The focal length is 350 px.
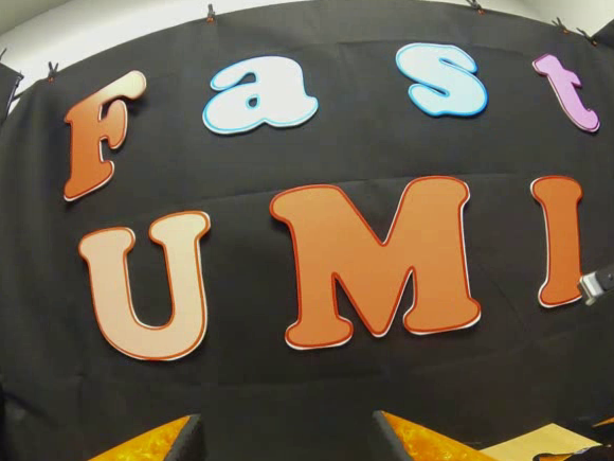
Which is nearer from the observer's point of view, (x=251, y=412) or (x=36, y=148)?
(x=251, y=412)

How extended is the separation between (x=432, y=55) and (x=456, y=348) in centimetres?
74.8

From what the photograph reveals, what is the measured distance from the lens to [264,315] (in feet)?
1.890

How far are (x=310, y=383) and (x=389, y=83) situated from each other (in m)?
0.718

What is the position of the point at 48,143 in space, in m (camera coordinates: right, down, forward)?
(-0.664, -0.295, 0.675)

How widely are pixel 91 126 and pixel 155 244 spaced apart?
407 mm

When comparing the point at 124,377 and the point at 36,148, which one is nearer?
the point at 124,377

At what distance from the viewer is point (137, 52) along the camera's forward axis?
28.37 inches

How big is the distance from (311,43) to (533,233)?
67.9cm

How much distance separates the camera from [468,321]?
1.836 feet

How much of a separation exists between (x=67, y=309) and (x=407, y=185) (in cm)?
76.8

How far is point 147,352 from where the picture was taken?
0.561 meters

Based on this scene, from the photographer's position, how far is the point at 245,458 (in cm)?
54.6

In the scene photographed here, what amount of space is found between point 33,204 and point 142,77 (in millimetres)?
445

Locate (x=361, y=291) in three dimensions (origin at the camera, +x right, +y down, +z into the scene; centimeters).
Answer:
(9.6, 11.9, 57.4)

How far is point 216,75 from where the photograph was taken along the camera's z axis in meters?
0.683

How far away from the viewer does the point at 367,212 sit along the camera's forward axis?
0.599 m

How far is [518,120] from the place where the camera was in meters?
0.648

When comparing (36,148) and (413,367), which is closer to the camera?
(413,367)

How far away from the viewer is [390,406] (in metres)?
0.558

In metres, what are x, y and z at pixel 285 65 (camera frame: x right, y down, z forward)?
(-0.040, -0.427, 0.681)
